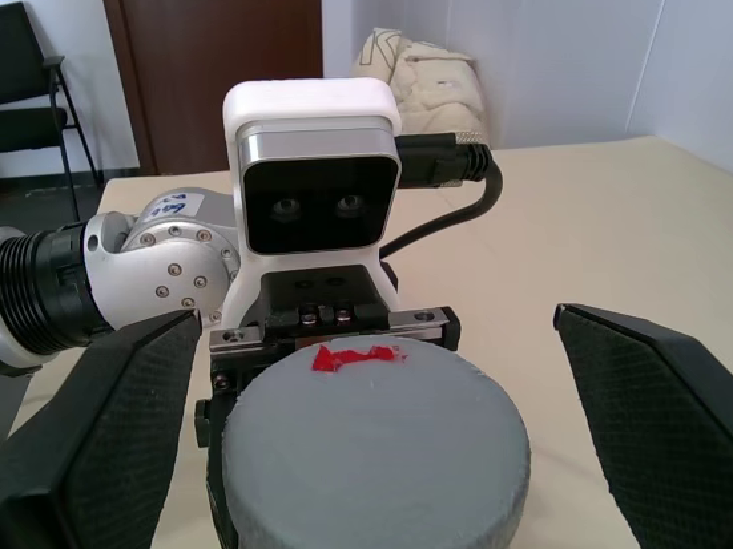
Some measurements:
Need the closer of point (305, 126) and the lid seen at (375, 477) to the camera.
The lid seen at (375, 477)
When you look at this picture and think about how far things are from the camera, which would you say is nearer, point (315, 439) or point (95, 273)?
Point (315, 439)
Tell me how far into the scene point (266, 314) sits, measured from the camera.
0.159 m
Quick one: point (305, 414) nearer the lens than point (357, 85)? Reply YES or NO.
YES
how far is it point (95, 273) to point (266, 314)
0.111 m
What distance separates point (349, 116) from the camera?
0.143 m
